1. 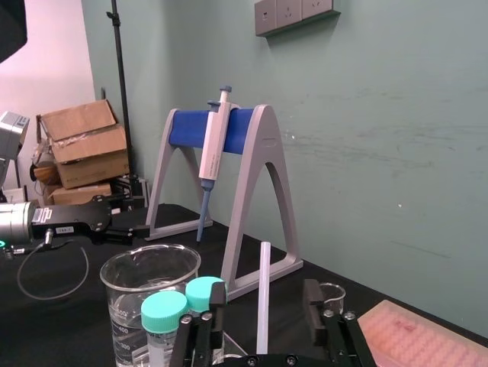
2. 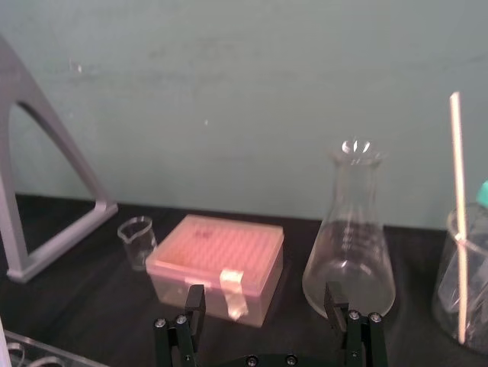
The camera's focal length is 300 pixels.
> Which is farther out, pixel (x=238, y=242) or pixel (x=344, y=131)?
Pixel (x=344, y=131)
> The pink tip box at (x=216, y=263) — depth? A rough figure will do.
28cm
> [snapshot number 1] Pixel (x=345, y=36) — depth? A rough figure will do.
69cm
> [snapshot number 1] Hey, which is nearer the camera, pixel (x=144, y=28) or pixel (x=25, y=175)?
Pixel (x=144, y=28)
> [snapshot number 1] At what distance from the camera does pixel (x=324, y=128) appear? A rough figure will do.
77cm
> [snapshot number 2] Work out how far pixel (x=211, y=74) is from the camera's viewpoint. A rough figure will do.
62cm
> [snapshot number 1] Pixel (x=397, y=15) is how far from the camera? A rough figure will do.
60cm
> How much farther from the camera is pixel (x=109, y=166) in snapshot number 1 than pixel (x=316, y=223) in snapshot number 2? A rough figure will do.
137cm
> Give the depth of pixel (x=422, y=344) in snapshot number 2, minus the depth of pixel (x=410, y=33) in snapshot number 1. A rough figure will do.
-35cm
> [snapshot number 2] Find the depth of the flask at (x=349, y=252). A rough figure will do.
26cm
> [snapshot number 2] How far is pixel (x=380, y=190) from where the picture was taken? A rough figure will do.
63cm
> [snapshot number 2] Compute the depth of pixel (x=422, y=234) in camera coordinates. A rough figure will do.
36cm
